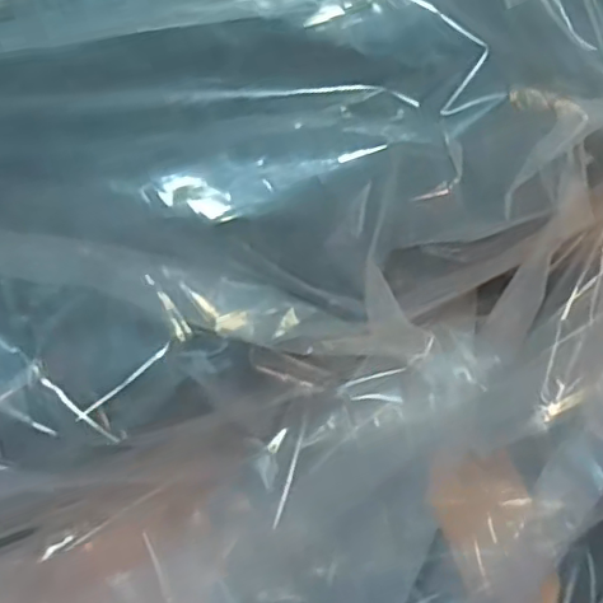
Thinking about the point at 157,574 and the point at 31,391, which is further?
the point at 157,574

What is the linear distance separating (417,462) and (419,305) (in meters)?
0.083

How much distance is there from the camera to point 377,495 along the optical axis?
0.336 metres

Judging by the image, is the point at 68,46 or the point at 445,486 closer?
the point at 68,46

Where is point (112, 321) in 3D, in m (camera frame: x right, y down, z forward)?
(-0.069, 0.006, 0.292)

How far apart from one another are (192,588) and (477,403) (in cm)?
14.4

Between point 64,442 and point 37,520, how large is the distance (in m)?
0.037

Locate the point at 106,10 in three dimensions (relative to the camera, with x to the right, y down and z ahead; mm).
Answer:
(-79, -121, 305)

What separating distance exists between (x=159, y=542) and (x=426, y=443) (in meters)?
0.120

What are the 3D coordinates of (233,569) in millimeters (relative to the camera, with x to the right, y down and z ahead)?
(-26, 111, 329)

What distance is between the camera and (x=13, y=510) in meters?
0.301

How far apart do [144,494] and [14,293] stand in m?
0.101

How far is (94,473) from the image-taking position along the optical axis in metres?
0.301

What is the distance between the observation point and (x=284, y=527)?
33.2cm

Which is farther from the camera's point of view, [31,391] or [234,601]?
[234,601]

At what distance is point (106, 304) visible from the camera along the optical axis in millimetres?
292

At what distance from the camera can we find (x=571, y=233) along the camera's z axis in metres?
0.296

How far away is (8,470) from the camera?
0.295 m

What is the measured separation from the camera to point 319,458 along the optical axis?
0.337 m

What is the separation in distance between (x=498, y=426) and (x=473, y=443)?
0.045 feet

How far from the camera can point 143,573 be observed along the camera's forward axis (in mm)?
328
